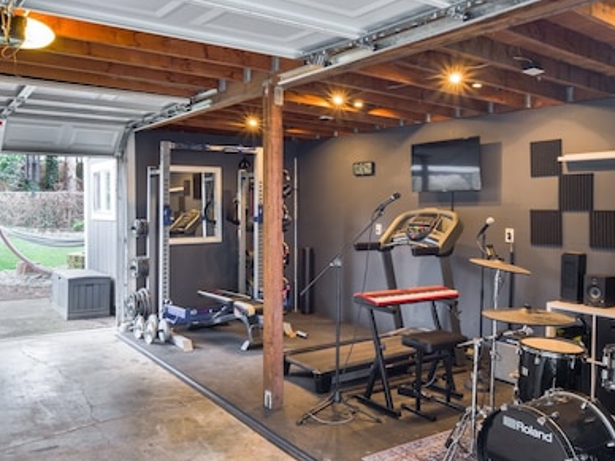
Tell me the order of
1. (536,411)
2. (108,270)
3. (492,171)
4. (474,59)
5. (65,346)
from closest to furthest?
(536,411) → (474,59) → (492,171) → (65,346) → (108,270)

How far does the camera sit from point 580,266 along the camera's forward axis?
438cm

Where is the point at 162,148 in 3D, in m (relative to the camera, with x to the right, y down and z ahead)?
(-1.66, -0.95, 6.47)

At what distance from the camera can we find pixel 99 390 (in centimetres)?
478

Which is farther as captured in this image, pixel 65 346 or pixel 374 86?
pixel 65 346

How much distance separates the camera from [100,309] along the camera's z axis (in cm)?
804

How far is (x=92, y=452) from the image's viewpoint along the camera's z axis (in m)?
3.57

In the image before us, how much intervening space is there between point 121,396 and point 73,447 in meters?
0.97

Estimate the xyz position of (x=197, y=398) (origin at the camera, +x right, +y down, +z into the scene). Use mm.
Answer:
(-872, 1338, 4556)

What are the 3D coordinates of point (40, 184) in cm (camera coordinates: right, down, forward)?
(-665, -116, 1426)

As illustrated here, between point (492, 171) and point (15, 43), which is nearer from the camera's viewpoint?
point (15, 43)

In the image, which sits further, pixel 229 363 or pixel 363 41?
pixel 229 363

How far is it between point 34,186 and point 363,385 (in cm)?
1219

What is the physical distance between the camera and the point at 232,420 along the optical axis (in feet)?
13.4

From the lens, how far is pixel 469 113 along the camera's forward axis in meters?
5.51

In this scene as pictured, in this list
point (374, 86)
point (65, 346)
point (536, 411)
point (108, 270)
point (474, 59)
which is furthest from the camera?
point (108, 270)

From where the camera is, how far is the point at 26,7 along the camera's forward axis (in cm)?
253

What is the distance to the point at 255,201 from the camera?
6622 mm

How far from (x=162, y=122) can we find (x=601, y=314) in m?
4.66

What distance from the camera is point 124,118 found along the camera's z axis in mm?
6395

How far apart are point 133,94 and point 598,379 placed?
4.39 metres

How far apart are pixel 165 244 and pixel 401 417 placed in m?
3.66

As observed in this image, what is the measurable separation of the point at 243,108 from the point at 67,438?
3.48 metres
